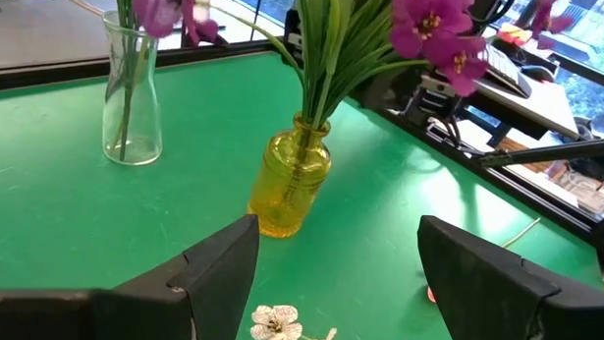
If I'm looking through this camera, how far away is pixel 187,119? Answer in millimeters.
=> Somewhere near 447 mm.
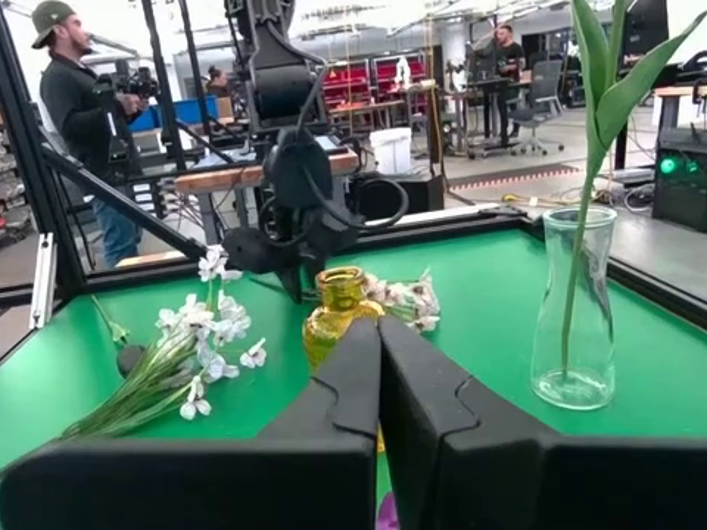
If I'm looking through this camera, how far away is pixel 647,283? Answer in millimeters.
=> Somewhere near 546 mm.
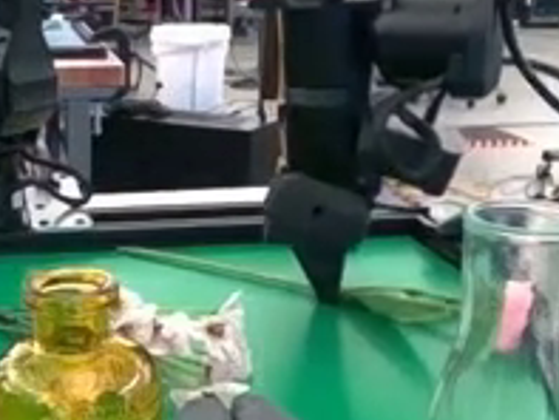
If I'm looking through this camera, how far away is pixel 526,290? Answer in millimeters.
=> Somewhere near 361 mm.
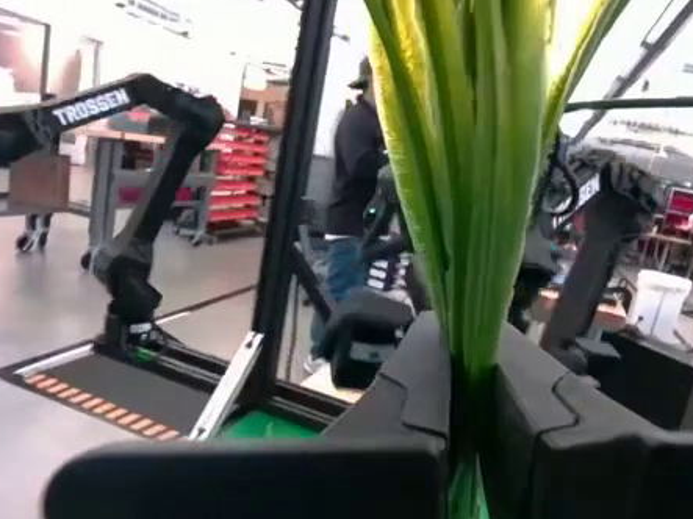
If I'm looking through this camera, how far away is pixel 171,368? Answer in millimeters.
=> Somewhere near 797 mm.
